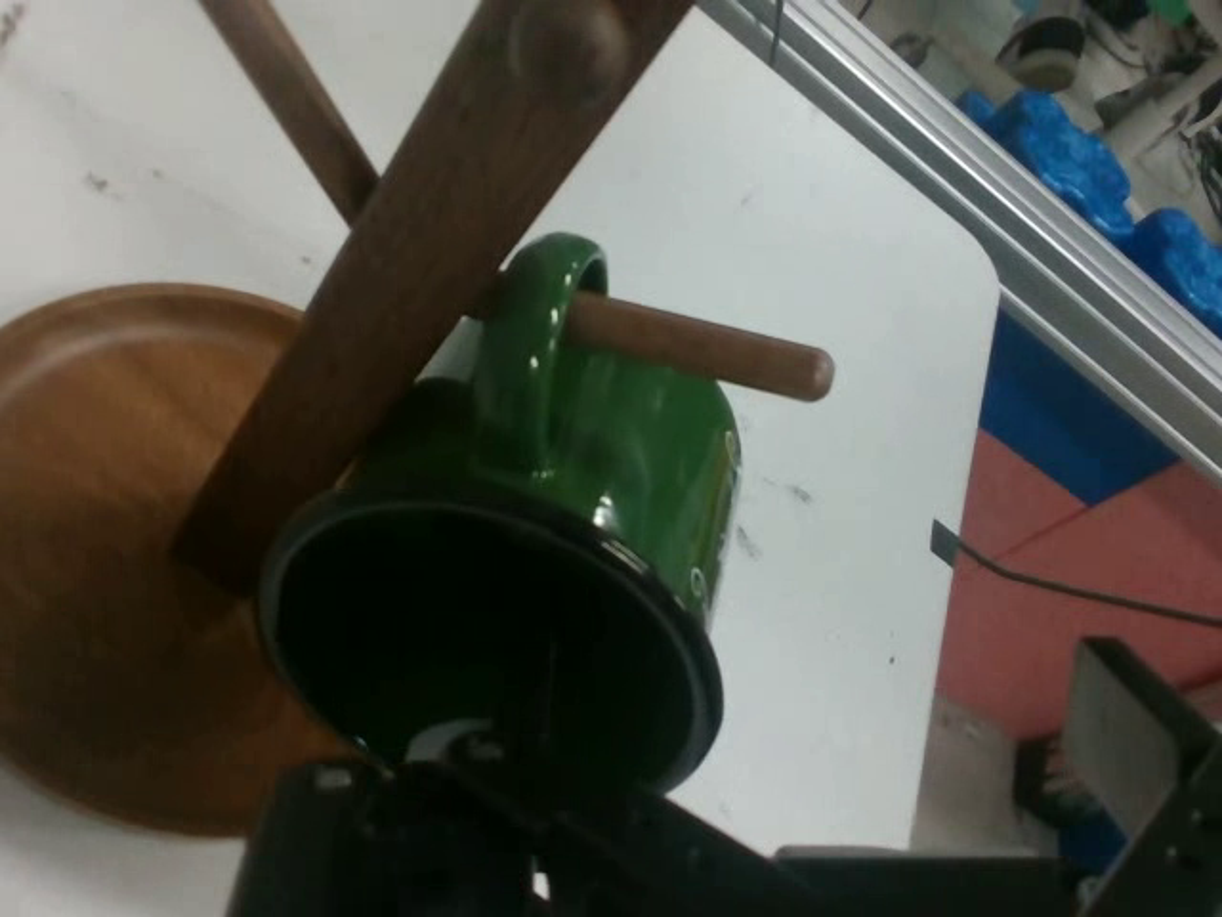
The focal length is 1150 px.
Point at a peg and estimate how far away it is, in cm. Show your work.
Position in the image: (709, 358)
Opposite edges: (572, 316), (833, 380)
Size in the image = √((833 - 572)² + (380 - 316)²) = 269 px
Real size ≈ 4.7 cm
Depth = focal length · real size / size in the image = 1150 · 4.7 / 269 = 20.1 cm
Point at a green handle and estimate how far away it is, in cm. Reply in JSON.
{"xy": [539, 325], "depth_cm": 19.7}
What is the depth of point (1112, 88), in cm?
236.6
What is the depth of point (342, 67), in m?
0.425
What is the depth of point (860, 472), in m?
0.480
